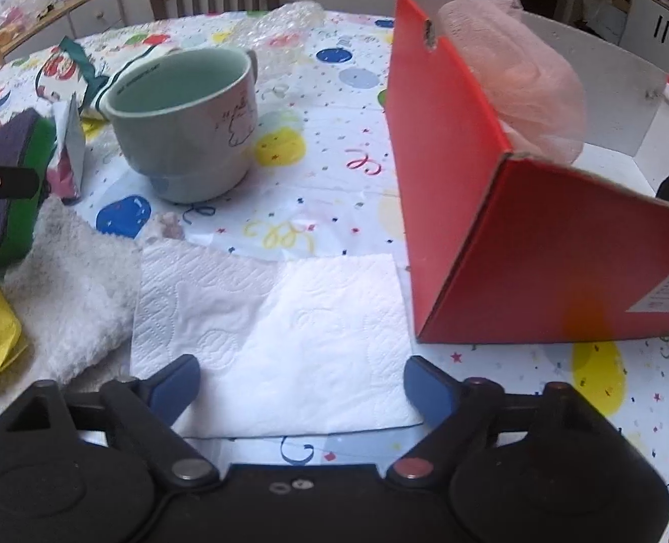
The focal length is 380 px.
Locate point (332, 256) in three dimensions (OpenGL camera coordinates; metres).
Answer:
(-0.001, 0.008, -0.200)

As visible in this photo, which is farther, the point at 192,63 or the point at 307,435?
the point at 192,63

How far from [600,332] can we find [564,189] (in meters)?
0.122

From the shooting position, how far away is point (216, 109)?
0.168 metres

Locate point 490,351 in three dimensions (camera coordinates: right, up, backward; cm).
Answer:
(7.7, -3.9, -17.0)

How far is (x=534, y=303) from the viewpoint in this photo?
13.7 cm

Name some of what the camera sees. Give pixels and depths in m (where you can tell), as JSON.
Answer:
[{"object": "pink mesh puff", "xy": [524, 75]}, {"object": "white paper napkin", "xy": [293, 332], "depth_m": 0.168}, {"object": "white towel", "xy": [74, 282], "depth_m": 0.164}, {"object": "polka-dot table", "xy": [337, 200], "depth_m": 0.225}, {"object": "red box", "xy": [513, 212], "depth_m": 0.098}]

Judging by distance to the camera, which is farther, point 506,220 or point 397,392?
point 397,392

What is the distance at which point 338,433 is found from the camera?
145mm

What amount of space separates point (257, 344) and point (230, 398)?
0.091 ft

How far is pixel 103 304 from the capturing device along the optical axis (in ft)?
0.479

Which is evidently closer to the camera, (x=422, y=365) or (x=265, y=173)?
(x=422, y=365)

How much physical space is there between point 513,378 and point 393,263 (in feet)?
0.278

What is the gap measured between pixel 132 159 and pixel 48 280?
86 mm

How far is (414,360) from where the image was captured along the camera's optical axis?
134 mm

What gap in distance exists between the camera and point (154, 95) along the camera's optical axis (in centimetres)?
20.5

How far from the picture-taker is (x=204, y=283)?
6.30 inches

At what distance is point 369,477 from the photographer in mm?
55
